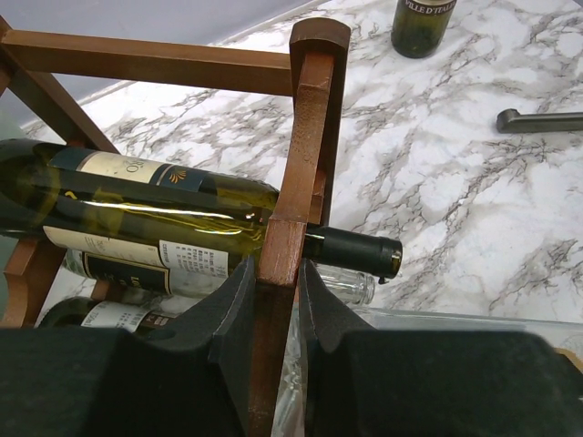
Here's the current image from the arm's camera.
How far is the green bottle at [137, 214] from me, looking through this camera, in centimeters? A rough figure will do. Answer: 23 centimeters
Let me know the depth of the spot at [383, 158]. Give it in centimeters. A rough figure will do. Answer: 45 centimeters
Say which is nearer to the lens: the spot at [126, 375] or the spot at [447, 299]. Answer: the spot at [126, 375]
